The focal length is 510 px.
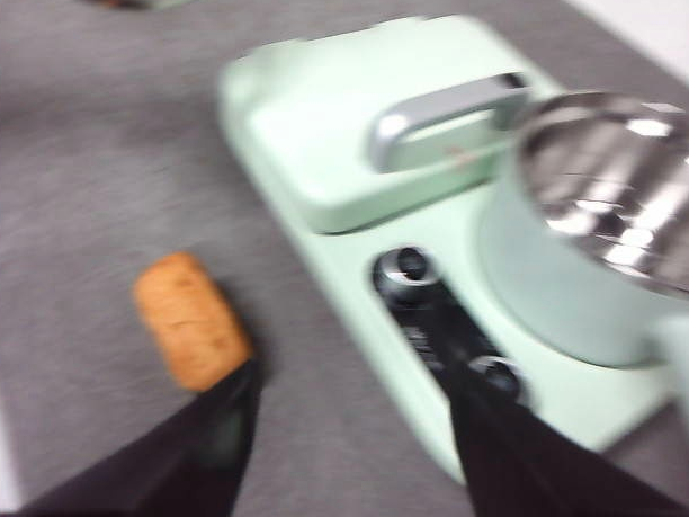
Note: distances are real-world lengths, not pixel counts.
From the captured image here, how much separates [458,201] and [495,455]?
0.301 metres

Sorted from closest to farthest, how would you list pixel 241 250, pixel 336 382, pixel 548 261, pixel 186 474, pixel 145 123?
1. pixel 186 474
2. pixel 548 261
3. pixel 336 382
4. pixel 241 250
5. pixel 145 123

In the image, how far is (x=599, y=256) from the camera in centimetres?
25.5

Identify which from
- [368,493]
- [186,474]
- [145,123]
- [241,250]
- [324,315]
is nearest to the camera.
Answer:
[186,474]

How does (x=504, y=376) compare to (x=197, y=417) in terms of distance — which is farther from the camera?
(x=504, y=376)

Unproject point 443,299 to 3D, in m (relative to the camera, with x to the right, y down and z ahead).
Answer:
(0.063, 0.026, 0.324)

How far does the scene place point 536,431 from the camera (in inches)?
3.36

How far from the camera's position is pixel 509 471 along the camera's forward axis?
0.085 m

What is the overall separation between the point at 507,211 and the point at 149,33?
44.4 cm

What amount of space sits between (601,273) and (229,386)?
0.705 feet

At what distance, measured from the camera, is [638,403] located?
29.9 cm

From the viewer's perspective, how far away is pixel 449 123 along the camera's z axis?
1.180ft

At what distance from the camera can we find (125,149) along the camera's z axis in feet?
1.452

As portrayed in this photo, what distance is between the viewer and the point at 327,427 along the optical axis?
32.5 cm

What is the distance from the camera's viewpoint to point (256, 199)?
428mm

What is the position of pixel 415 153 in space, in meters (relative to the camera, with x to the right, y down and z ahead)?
(0.049, -0.071, 0.343)

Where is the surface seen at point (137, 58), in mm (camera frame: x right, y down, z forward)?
(-208, -203, 516)

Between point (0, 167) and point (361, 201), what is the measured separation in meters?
0.302

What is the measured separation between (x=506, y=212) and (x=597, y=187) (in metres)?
0.090

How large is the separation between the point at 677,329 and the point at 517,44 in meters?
0.472

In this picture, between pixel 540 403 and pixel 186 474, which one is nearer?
pixel 186 474

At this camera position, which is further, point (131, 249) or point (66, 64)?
point (66, 64)

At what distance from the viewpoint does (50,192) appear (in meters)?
0.406
